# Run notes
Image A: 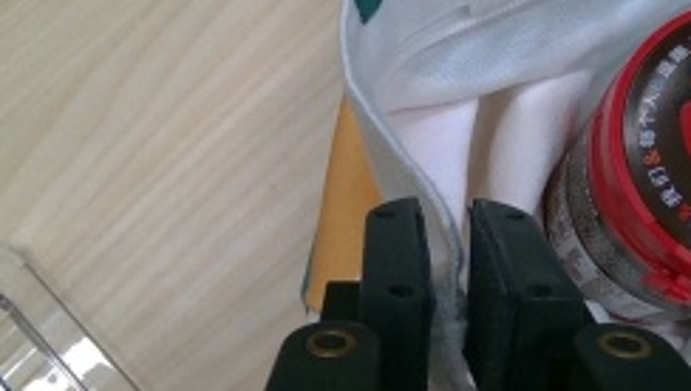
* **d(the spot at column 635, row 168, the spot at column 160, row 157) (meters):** 0.156
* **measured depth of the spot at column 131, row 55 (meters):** 0.231
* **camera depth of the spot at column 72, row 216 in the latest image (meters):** 0.216
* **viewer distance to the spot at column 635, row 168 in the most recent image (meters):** 0.120
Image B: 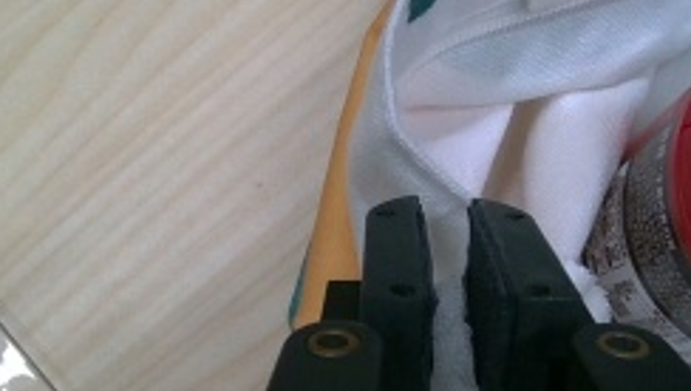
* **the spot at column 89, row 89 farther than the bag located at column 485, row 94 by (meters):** 0.063
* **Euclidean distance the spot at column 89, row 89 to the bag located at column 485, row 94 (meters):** 0.120
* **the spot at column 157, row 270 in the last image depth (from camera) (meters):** 0.172
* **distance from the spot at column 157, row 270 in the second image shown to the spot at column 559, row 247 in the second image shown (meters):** 0.107
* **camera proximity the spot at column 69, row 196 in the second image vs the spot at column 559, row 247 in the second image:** spot at column 559, row 247 in the second image
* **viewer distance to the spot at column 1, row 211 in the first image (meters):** 0.221
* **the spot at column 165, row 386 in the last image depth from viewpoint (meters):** 0.163
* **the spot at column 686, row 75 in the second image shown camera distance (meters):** 0.151
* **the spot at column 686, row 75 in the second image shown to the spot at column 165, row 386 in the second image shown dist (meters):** 0.157
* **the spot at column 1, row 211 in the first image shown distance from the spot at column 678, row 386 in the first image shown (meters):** 0.220
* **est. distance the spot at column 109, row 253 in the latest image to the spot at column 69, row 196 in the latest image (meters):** 0.020
